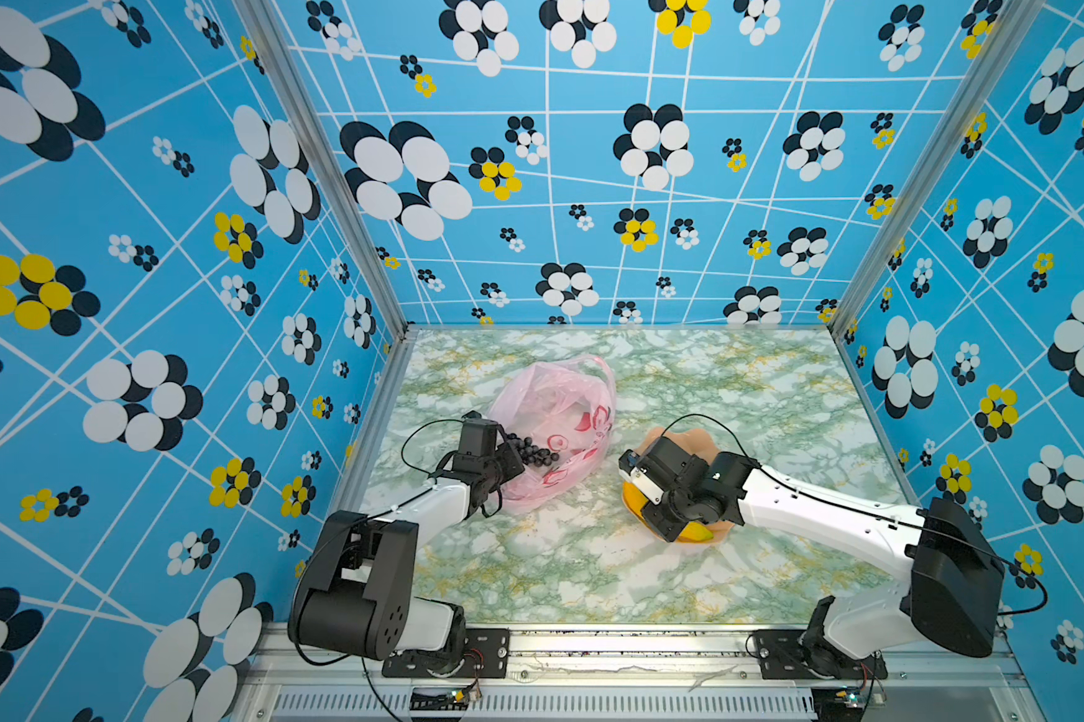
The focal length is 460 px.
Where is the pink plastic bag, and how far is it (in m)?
(566, 406), 1.051 m
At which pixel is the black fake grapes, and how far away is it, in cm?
(531, 454), 95.1 cm
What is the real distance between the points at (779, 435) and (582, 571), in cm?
52.2
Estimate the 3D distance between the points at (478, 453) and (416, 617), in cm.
24.0
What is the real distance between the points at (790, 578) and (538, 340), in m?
0.771
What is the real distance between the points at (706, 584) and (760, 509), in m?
0.364
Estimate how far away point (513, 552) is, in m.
0.859
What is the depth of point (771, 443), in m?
1.006
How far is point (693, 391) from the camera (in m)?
1.099
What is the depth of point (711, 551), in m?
0.860
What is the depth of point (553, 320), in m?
1.262
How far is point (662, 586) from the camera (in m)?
0.822
